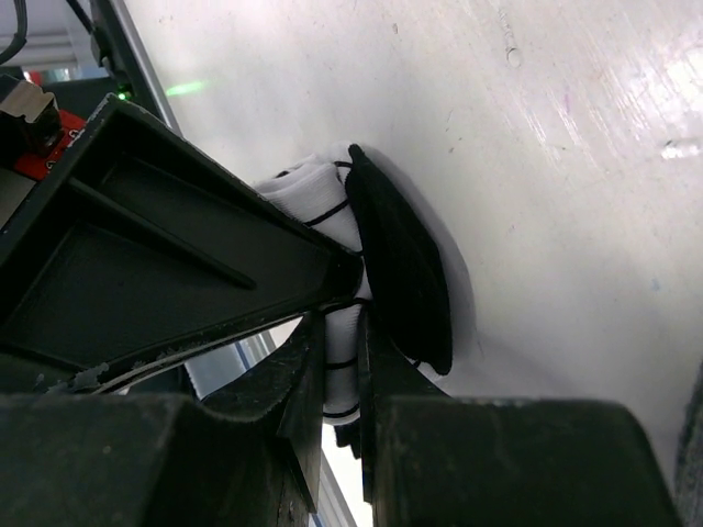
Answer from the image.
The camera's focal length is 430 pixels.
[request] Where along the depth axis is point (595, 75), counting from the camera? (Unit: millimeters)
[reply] 75 mm
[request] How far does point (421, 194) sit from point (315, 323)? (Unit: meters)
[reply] 0.047 m
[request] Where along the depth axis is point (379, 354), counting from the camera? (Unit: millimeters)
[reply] 97 mm
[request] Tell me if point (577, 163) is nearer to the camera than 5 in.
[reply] Yes
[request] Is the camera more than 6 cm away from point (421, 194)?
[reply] Yes
